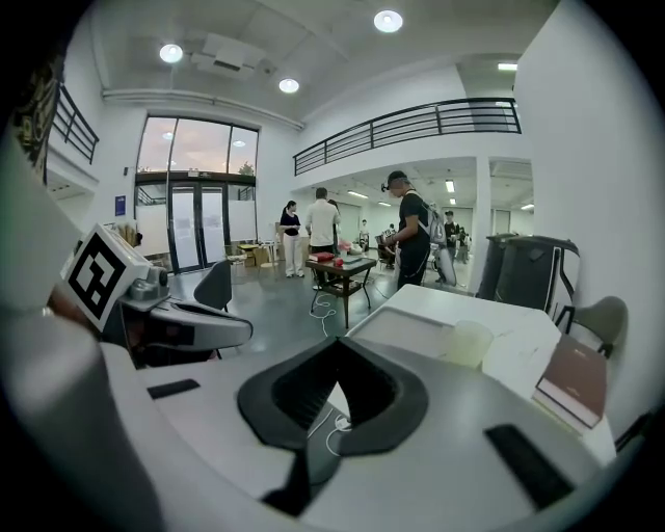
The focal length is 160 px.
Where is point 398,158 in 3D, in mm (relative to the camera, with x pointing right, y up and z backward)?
(1246, 2123, -2743)

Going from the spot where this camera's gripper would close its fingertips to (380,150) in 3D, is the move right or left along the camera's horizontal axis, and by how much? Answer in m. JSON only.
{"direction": "right", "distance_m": 0.964}

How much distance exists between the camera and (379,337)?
1.244 ft

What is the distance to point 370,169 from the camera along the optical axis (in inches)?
127.61

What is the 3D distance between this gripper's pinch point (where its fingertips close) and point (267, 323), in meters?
1.83

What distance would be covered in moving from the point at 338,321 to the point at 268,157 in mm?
5544

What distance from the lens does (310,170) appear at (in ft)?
14.88

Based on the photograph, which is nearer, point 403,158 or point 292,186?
point 403,158

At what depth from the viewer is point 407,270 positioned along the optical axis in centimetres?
142.6

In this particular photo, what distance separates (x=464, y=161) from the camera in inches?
82.01

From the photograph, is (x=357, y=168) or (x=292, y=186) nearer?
(x=357, y=168)

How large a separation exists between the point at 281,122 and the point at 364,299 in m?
6.39

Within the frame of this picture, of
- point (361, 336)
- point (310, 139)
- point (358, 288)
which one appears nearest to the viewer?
point (361, 336)

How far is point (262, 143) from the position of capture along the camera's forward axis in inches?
165.23

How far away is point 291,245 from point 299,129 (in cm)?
502.2

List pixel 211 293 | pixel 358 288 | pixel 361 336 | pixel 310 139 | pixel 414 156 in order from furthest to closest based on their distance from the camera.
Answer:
pixel 310 139, pixel 414 156, pixel 358 288, pixel 211 293, pixel 361 336

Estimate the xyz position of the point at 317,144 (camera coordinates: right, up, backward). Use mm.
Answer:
(-616, 3655, -4197)

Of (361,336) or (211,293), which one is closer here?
(361,336)

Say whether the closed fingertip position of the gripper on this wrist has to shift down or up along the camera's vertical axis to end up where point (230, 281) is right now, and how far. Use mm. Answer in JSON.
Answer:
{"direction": "down", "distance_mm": 104}

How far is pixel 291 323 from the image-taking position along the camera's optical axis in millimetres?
1663

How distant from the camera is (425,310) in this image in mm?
516

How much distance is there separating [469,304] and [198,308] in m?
0.80

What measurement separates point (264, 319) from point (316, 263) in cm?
93.5

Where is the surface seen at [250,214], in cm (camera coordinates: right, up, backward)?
(-281.9, 156.9, -464.2)

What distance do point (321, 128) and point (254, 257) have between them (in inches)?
180.96

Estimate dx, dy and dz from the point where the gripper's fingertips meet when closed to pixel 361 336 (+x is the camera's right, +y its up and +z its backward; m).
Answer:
(0.069, -0.138, -0.276)

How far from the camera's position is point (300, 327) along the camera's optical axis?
159.7 centimetres
